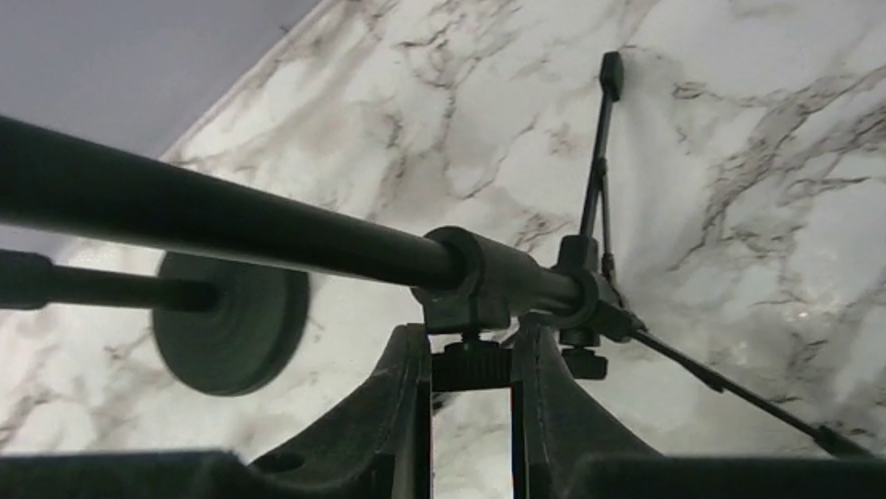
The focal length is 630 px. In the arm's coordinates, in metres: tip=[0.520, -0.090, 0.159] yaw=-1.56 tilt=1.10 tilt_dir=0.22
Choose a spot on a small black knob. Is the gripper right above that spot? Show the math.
Small black knob: pixel (472, 359)
Spot straight below the gripper: (578, 355)
Gap right in the image ~ 0.003 m
Gap up in the image ~ -0.004 m
Image right, in the arm's axes = (cos(yaw), sin(yaw)) = (cos(-1.56), sin(-1.56)) = (0.011, -1.000)
Image up, in the arm's axes = (-sin(yaw), cos(yaw)) = (1.000, 0.011)
Move = gap right * image right + gap up * image up = 0.003 * (0.011, -1.000) + (-0.004) * (1.000, 0.011) = (-0.004, -0.003) m
Goal = tip + move = (0.520, -0.090) + (-0.004, -0.003) = (0.516, -0.093) m
Length of the move = sqrt((-0.004)**2 + (-0.003)**2) = 0.005 m
Lined up (within 0.02 m)? 0.005 < 0.02, so yes
